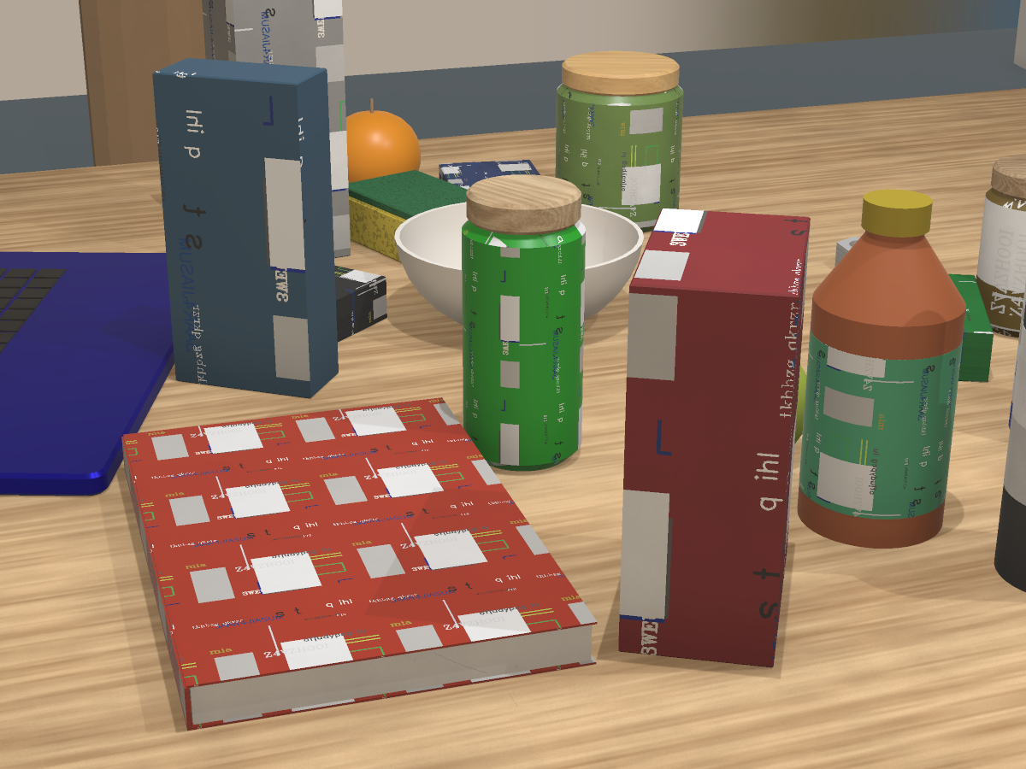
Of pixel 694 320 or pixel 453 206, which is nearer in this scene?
pixel 694 320

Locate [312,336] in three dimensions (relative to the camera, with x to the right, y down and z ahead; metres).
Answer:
(-0.109, -0.026, 0.953)

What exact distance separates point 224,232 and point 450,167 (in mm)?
380

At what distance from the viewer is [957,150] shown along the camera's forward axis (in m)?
1.45

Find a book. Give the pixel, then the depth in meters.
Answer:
(342, 562), 0.748 meters

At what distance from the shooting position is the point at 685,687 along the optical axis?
69.4 cm

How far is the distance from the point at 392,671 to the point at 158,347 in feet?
1.23

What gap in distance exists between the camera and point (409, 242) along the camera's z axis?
1082 mm

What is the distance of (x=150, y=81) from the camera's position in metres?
3.30

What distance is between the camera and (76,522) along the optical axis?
32.46 inches

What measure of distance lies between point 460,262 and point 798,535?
372 mm

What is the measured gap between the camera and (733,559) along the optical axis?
692mm

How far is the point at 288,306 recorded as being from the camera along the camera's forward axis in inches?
37.17

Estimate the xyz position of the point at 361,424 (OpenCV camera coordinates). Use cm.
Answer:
(-7.6, 2.0, 88.2)

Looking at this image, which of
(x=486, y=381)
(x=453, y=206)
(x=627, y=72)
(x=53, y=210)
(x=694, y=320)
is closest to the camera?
(x=694, y=320)

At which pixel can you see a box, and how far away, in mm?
(710, 434), 674 mm

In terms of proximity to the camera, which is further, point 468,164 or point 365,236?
point 468,164

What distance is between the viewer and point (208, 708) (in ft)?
2.19

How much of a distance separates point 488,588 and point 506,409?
0.15 metres
